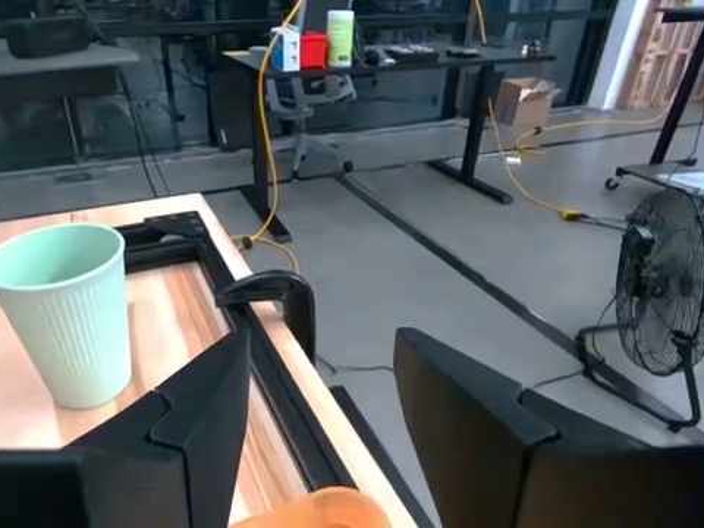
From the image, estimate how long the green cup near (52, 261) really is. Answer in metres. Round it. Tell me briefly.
Somewhere around 0.12 meters.
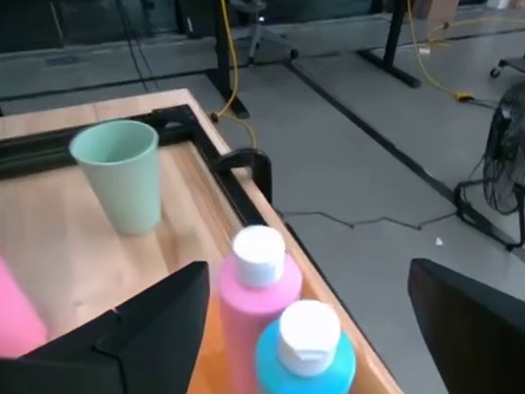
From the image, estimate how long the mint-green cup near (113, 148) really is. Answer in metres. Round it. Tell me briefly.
Somewhere around 0.12 meters.
